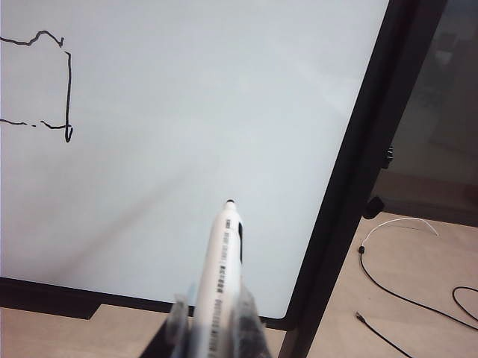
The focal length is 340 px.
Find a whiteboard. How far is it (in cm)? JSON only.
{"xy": [225, 89], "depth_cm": 28.6}
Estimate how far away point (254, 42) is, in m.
0.270
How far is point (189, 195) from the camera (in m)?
0.330
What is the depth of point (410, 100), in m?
1.917
